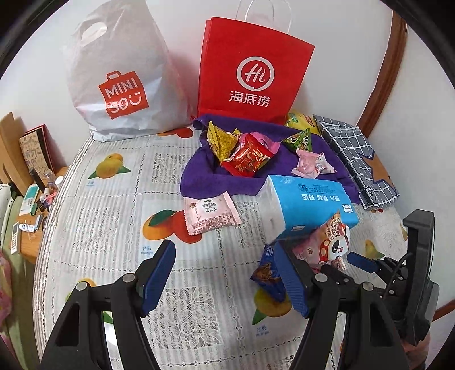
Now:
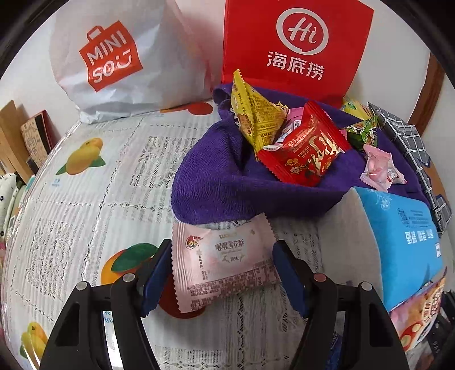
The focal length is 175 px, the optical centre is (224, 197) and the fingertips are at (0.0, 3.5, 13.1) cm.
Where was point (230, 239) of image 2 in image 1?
[209, 202]
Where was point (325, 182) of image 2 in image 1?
[262, 174]
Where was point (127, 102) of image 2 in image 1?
[136, 128]
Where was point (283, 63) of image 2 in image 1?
[240, 98]
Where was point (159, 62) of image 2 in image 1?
[160, 103]
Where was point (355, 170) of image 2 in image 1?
[290, 166]
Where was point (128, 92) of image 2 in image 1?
[136, 121]
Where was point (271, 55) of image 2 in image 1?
[232, 93]
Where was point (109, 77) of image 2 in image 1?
[124, 110]
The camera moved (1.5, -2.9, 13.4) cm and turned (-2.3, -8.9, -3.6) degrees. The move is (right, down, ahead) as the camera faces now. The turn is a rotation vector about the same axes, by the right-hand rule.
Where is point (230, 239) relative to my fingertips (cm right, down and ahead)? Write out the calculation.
In image 1: (209, 202)
Lens distortion: small
Without the rotation = (209, 202) rotated by (2.3, 8.9, 3.6) degrees = (236, 195)
Shift in y = 195 − 239 = -44 px
Pixels from centre = 195 − 197 = -2 px
Depth = (focal length × move down − pixels from centre × move ahead) / shift = (175 × (-2.9) − (-2) × 13.4) / (-44) = (-507.5 − (-26.8)) / (-44) = -480.7 / (-44) = 10.9 cm
Right of the camera = (x − centre x) × depth / focal length = (230 − 224) × 10.9 / 175 = 0.4 cm
Down from the camera = (y − centre y) × depth / focal length = (239 − 197) × 10.9 / 175 = 2.6 cm
Offset = (right, down, depth) − fingertips = (0.4, 2.6, 10.9) − (0.0, 3.5, 13.1) = (0.4, -0.9, -2.2) cm
Would closing now pinch that exact spot? maybe
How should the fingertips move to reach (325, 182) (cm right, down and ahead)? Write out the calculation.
In image 1: (262, 174)
Lens distortion: too large to triangulate
Estimated depth ≈ 16.5 cm
Right of the camera ≈ 10.9 cm
Down from the camera ≈ -1.7 cm
Offset = (right, down, depth) − fingertips = (10.9, -1.7, 16.5) − (0.0, 3.5, 13.1) = (10.9, -5.2, 3.4) cm
Would closing now pinch that exact spot? no
